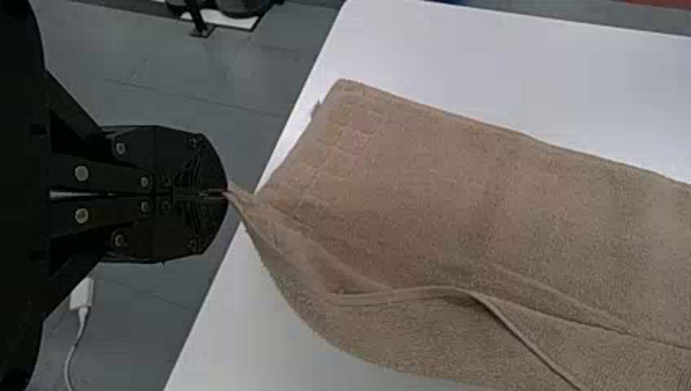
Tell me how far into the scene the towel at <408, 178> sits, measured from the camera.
About 35.4 centimeters.
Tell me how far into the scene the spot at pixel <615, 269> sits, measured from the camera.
About 29.8 centimeters.
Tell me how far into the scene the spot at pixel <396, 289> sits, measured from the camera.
About 29.4 centimeters.
